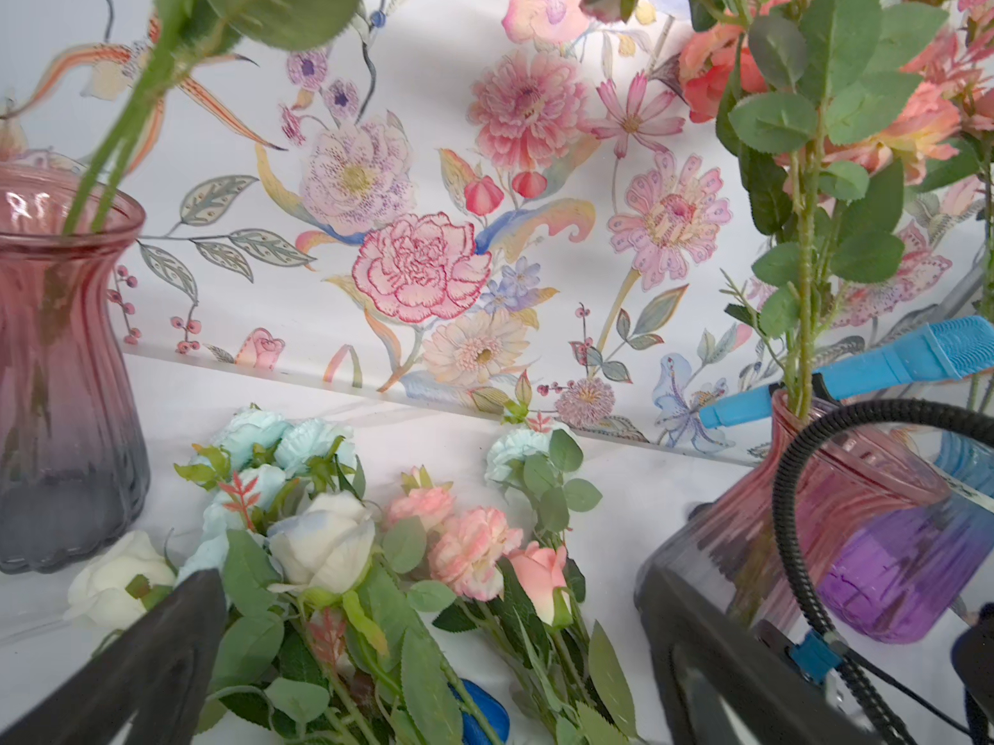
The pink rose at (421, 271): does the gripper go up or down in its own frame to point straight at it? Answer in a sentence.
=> The gripper should go down.
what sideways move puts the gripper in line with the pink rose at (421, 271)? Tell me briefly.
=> Looks like 1.5 cm left.
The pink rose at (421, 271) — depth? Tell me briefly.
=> Roughly 50.7 cm.
